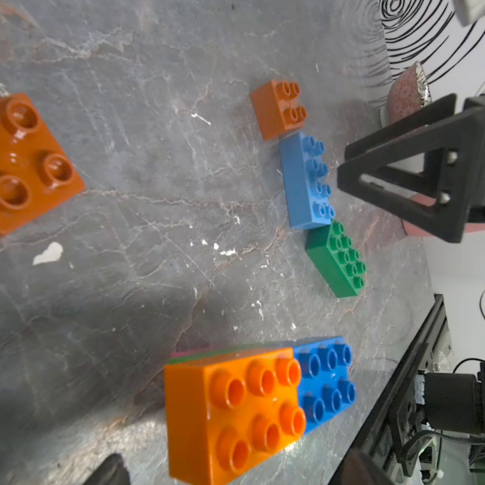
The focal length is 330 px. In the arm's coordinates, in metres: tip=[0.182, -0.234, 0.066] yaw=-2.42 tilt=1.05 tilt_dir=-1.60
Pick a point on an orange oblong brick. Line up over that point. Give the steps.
Orange oblong brick: pixel (234, 417)
Going straight down, the gripper lands at: (234, 463)
Error right in the image: about 0.001 m
Error up in the image: about 0.012 m
Image right, in the arm's axes = (cos(yaw), sin(yaw)) = (cos(-2.42), sin(-2.42)) = (-0.751, -0.661)
Image up, in the arm's axes = (-sin(yaw), cos(yaw)) = (0.661, -0.751)
Move = error right * image right + error up * image up = 0.001 * (-0.751, -0.661) + 0.012 * (0.661, -0.751) = (0.007, -0.010) m
New position = tip + move = (0.182, -0.234) + (0.007, -0.010) = (0.189, -0.244) m
Length of the move = sqrt(0.007^2 + (-0.010)^2) = 0.012 m
Already lined up (within 0.02 m)? 0.012 < 0.02, so yes
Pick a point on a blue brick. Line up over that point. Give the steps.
Blue brick: pixel (327, 382)
Going straight down, the gripper lands at: (234, 463)
Error right in the image: about 0.066 m
Error up in the image: about 0.017 m
Image right, in the arm's axes = (cos(yaw), sin(yaw)) = (cos(-2.42), sin(-2.42)) = (-0.751, -0.661)
Image up, in the arm's axes = (-sin(yaw), cos(yaw)) = (0.661, -0.751)
Move = error right * image right + error up * image up = 0.066 * (-0.751, -0.661) + 0.017 * (0.661, -0.751) = (-0.038, -0.056) m
New position = tip + move = (0.182, -0.234) + (-0.038, -0.056) = (0.144, -0.290) m
Length of the move = sqrt((-0.038)^2 + (-0.056)^2) = 0.068 m
Already lined up (within 0.02 m)? 0.068 >= 0.02, so no
